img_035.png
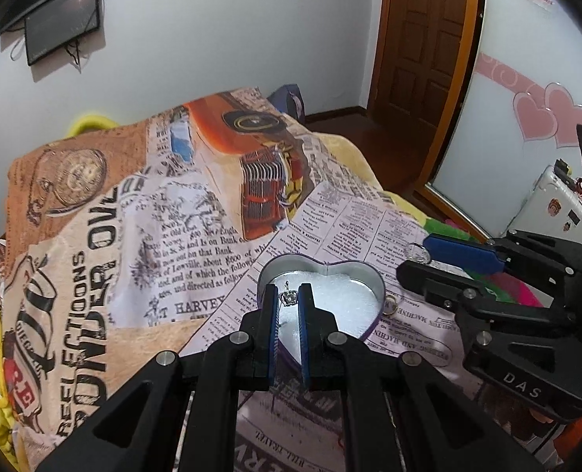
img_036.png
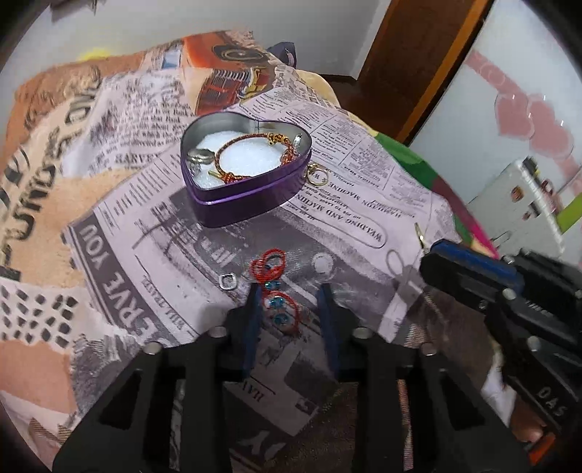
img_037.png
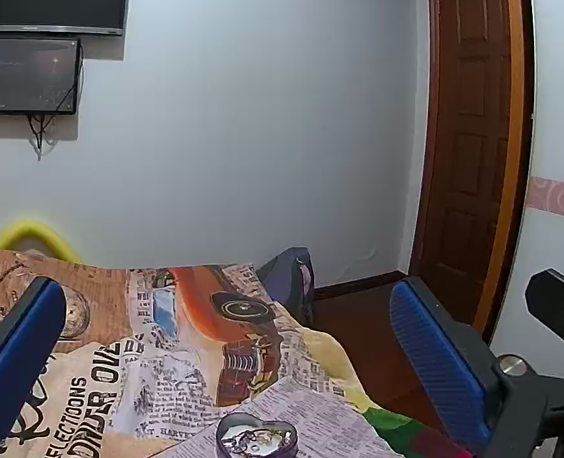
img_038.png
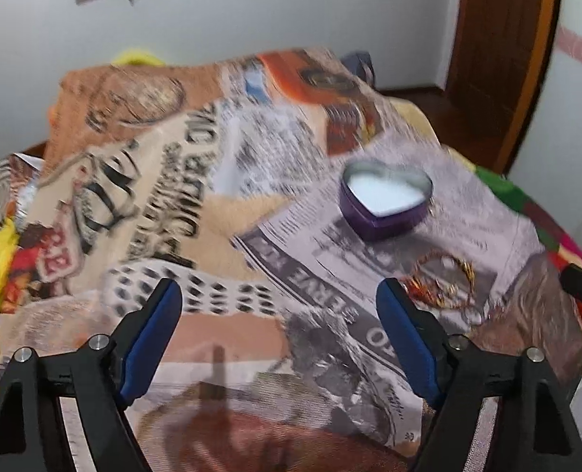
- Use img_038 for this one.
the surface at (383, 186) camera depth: 11.8 inches.
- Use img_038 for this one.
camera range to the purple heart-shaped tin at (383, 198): 11.3 inches.
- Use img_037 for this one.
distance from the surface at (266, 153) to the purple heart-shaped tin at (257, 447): 58.4 inches.
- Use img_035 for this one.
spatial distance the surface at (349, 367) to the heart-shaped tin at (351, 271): 5.2 inches.
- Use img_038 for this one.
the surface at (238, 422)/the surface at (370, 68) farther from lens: The surface at (370, 68).
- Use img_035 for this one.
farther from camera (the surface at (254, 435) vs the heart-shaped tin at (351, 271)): The heart-shaped tin at (351, 271).
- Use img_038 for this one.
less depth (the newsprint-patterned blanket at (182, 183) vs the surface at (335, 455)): The surface at (335, 455).
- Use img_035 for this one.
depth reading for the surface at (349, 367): 2.5 inches.
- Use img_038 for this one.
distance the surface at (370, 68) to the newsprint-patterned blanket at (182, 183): 54.4 inches.
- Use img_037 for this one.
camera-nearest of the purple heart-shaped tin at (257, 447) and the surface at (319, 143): The purple heart-shaped tin at (257, 447).
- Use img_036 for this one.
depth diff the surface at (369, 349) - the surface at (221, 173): -2.9 inches.
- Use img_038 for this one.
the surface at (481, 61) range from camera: 54.7 inches.
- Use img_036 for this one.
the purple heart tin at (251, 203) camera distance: 5.4 inches.
